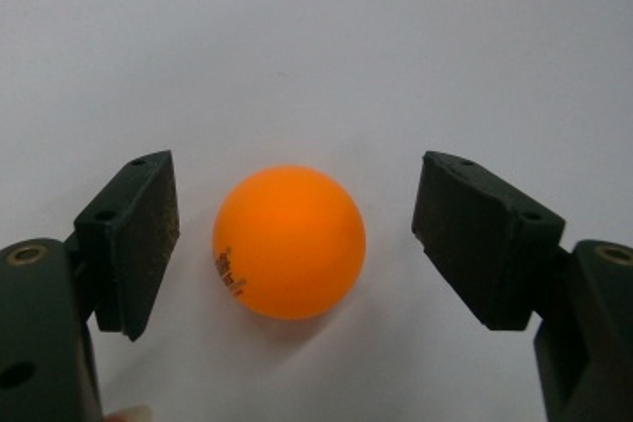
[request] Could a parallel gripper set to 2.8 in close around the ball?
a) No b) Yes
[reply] b) Yes
